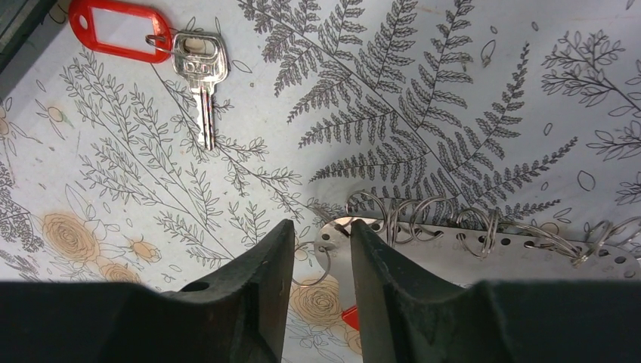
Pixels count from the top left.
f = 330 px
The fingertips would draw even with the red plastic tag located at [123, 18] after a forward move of 6 cm.
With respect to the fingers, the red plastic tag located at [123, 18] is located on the left.
